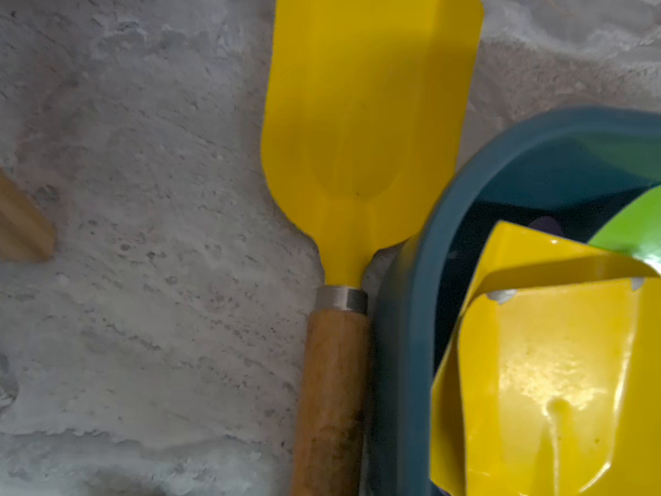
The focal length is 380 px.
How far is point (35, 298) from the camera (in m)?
0.118
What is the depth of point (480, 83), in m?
0.152
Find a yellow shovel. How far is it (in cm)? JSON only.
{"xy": [377, 37], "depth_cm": 13.1}
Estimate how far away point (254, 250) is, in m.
0.132
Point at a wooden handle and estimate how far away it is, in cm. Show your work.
Position in the image: (327, 445)
Edges: (293, 450), (360, 458)
Span in pixels = √((360 − 293)² + (458 − 450)²) = 67 px
Real span ≈ 2.0 cm
Depth = focal length × real span ÷ span in pixels = 380 × 2.0 ÷ 67 = 11.3 cm
